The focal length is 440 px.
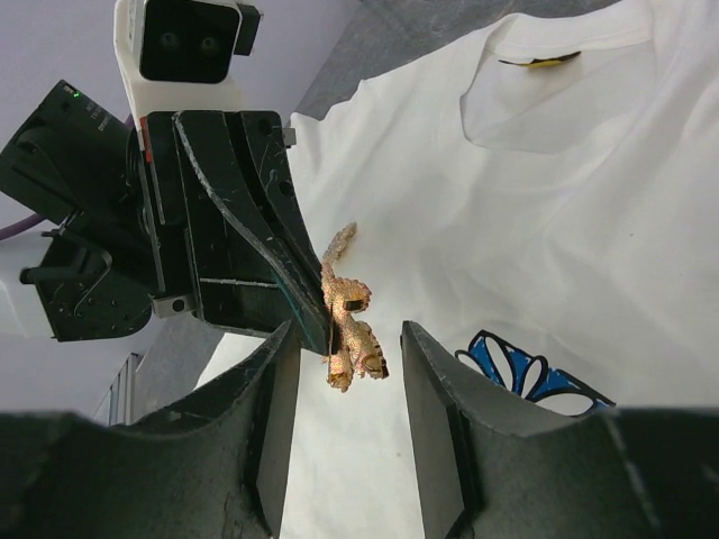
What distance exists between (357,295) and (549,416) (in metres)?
0.097

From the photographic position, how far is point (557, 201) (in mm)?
231

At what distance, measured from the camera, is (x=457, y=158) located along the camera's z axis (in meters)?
0.310

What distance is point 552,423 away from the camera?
66mm

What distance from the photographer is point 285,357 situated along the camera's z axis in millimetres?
114

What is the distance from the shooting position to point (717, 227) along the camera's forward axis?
0.543 ft

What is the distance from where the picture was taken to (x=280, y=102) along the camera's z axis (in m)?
0.691

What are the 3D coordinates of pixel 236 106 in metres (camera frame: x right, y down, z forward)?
(-0.062, -0.084, 0.223)

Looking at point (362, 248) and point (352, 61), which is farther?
point (352, 61)

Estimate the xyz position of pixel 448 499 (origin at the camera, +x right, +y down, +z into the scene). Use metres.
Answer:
(0.016, 0.039, 0.074)

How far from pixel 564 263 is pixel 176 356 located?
0.527 m

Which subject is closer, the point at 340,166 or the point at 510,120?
the point at 510,120

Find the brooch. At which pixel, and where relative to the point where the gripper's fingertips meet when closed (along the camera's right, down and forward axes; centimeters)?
(351, 319), offset (0.0, -0.3, 1.0)

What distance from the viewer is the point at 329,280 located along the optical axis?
173 millimetres

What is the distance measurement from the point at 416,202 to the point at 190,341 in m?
0.391

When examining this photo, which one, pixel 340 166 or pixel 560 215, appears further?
pixel 340 166

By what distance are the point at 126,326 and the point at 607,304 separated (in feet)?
0.952

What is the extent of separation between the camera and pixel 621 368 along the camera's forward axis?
17.6 centimetres
